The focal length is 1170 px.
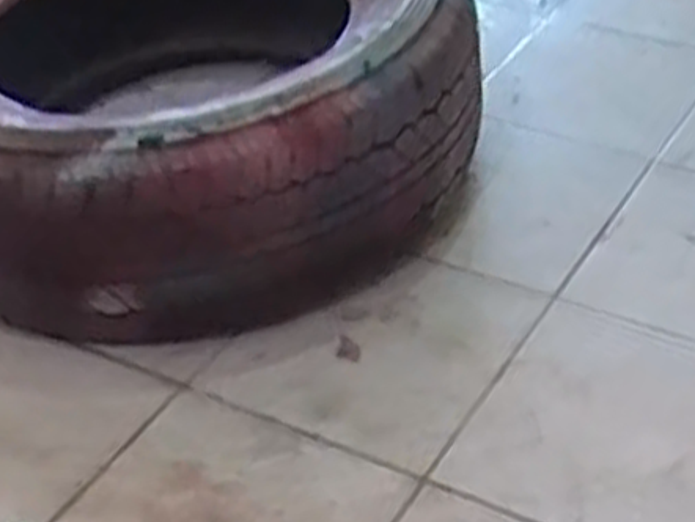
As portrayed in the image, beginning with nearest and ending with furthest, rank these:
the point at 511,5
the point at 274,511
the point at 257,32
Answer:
1. the point at 274,511
2. the point at 257,32
3. the point at 511,5

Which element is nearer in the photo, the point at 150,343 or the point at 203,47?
the point at 150,343

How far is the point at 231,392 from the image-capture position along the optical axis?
125.5cm

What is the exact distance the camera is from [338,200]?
1211 millimetres

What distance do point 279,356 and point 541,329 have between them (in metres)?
0.29

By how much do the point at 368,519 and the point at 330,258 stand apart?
29.6 cm

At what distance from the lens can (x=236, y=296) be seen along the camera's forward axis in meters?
1.26

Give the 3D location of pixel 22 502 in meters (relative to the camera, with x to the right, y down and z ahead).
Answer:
(-0.311, 0.233, 1.153)

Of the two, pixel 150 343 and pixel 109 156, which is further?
pixel 150 343

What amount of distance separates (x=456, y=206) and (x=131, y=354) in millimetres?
420

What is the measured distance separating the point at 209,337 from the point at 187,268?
123 mm

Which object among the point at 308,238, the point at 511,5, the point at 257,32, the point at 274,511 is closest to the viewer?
the point at 274,511

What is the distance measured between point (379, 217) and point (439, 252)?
0.553 ft

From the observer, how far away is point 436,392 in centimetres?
119.6

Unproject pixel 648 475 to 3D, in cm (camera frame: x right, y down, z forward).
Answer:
(28.6, 20.5, 108.3)

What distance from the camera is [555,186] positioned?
1447 mm

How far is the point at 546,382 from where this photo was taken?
1.18 meters

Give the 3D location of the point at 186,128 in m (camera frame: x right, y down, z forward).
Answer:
(-0.155, -0.128, 1.164)

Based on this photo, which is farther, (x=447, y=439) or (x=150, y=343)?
(x=150, y=343)

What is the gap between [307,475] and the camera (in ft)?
3.75

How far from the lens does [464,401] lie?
118.3 cm

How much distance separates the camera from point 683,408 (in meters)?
1.13

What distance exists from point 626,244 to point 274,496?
0.52 metres
